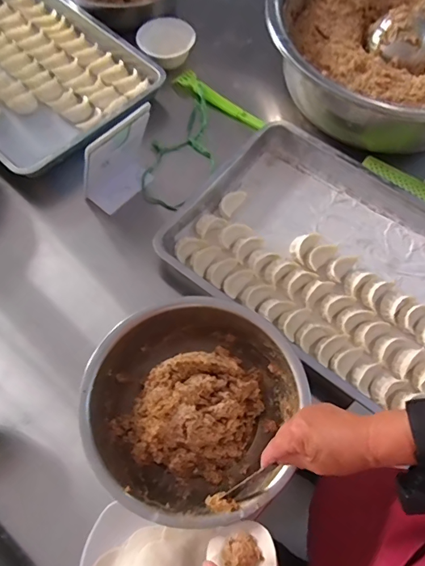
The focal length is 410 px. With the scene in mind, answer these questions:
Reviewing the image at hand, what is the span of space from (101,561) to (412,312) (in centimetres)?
55.3

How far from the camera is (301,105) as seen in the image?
877mm

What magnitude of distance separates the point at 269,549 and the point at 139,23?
37.91 inches

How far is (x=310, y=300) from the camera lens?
0.64m

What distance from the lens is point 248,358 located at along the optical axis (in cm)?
59.1

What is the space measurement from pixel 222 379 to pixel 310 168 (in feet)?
1.41

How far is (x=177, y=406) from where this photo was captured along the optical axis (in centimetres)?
50.2

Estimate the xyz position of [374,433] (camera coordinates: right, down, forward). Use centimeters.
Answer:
(14.9, 13.9, 36.9)

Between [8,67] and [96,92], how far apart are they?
196 mm

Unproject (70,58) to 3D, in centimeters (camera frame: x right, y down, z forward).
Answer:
(-29.0, -45.0, 90.0)

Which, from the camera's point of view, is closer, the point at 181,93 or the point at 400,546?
the point at 400,546

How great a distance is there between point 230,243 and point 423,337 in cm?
32.7

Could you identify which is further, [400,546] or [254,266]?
[254,266]

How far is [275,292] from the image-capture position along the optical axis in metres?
0.65

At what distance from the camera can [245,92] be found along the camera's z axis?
0.99 metres

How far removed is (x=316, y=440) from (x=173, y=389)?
0.20m

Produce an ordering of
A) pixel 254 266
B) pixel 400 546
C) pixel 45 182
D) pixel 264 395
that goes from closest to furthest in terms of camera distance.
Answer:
1. pixel 400 546
2. pixel 264 395
3. pixel 254 266
4. pixel 45 182

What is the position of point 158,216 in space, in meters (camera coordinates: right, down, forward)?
(-0.099, -0.116, 0.770)

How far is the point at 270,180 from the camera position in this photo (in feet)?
2.46

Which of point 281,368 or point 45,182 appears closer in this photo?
point 281,368

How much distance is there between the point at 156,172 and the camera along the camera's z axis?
79.3 cm

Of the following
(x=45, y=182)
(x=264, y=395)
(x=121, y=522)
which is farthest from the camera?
(x=45, y=182)

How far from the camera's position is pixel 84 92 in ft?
2.79
